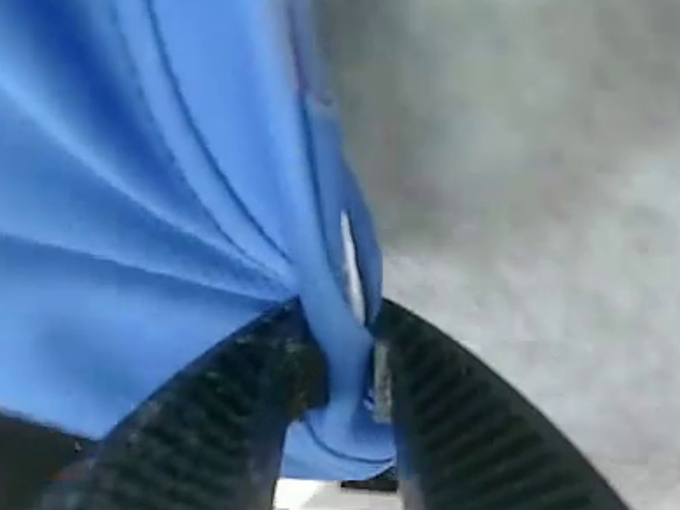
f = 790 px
Camera distance of the spot at (628, 220) in centimetres? Leave out the unit.

16.0

Need the closer of the spot at (621, 392) and the spot at (74, 191) to the camera.

spot at (74, 191)

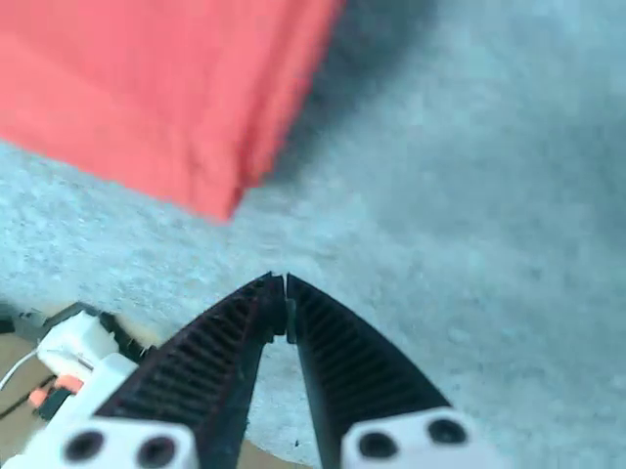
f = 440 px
Camera distance of the spot at (494, 32) in centimetres? Leave out the unit.

9.0

Need the closer of the spot at (290, 137) and the spot at (358, 284) to the camera.

spot at (290, 137)

